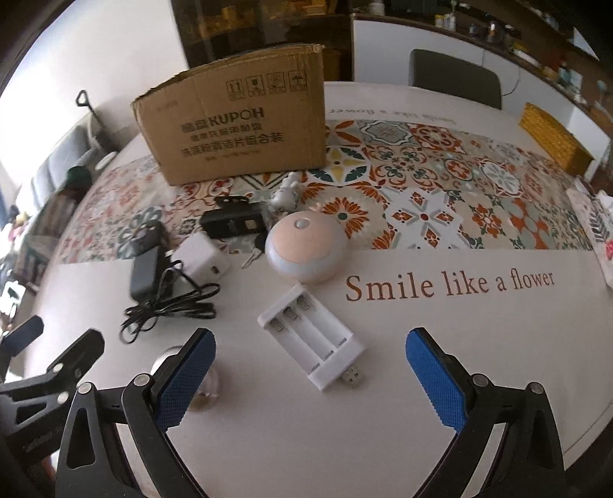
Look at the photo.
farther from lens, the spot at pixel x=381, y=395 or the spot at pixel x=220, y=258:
The spot at pixel x=220, y=258.
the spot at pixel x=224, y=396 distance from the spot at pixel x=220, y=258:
4.7 inches.
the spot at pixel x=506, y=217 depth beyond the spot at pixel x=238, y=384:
2.5 inches.
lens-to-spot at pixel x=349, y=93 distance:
18.1 inches.
